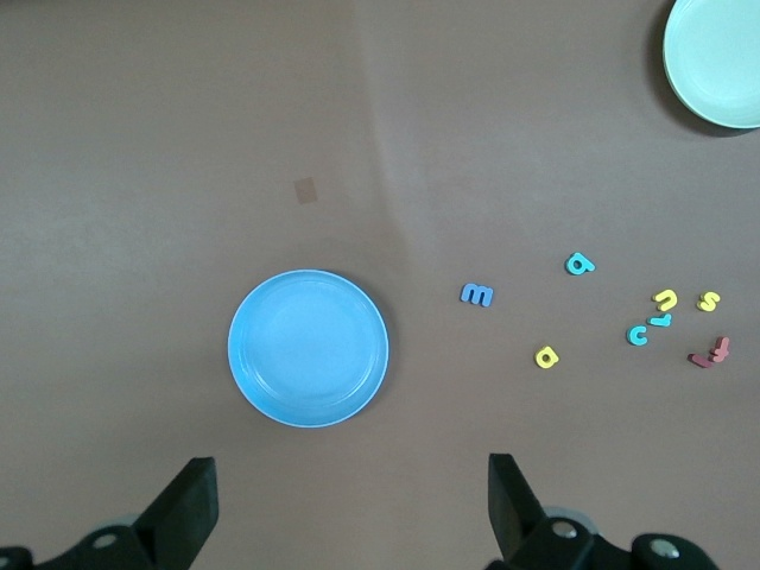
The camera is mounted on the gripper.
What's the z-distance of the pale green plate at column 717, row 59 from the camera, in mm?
549 millimetres
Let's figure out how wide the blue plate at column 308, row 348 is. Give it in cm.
19.8 centimetres
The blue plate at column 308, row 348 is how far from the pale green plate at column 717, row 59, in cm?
61.0 centimetres
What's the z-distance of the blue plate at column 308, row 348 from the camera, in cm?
58.4 centimetres
